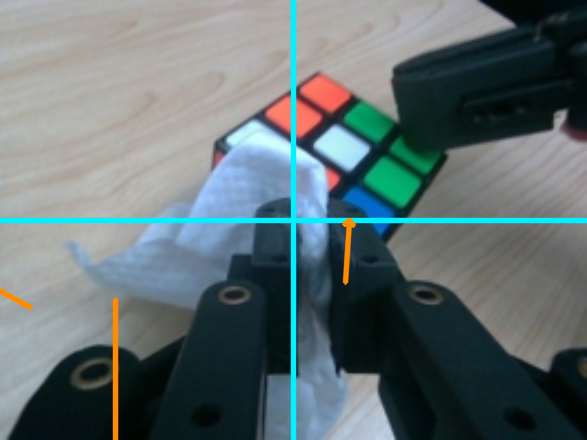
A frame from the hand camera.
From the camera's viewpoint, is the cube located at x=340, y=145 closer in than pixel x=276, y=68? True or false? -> True
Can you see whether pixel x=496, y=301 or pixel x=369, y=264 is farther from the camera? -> It's pixel x=496, y=301.
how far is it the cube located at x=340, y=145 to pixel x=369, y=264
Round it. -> Close to 0.06 m.
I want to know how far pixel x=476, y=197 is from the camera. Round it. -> Roughly 0.21 m.
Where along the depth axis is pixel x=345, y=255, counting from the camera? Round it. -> Estimated at 0.08 m.
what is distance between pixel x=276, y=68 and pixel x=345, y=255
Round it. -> It comes to 0.19 m.
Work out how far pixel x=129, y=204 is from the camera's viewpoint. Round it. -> 0.16 m from the camera.
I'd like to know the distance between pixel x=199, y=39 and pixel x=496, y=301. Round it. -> They're about 0.21 m apart.
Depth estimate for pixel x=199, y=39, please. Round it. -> Looks like 0.24 m.
